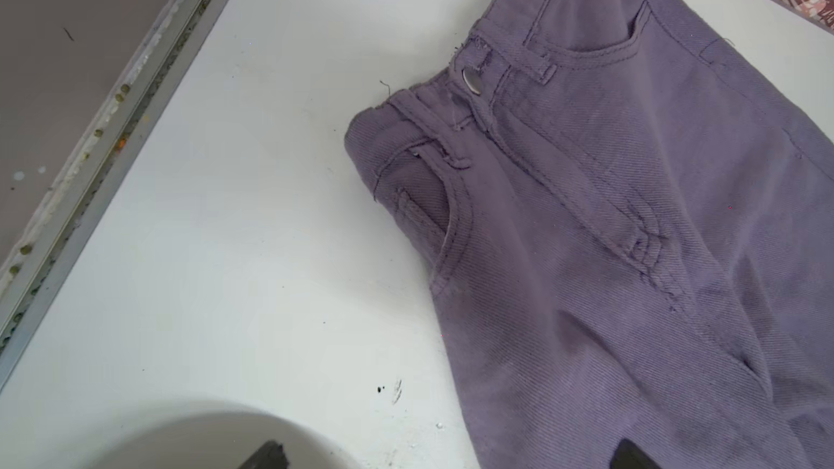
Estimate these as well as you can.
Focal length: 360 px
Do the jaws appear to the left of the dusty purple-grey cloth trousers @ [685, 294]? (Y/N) Y
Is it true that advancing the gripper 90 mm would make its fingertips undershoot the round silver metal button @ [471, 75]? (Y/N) Y
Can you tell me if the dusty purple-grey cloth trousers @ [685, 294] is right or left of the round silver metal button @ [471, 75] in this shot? right
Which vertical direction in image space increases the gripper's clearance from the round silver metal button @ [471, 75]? down
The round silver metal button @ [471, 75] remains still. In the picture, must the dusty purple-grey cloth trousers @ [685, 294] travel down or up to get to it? up
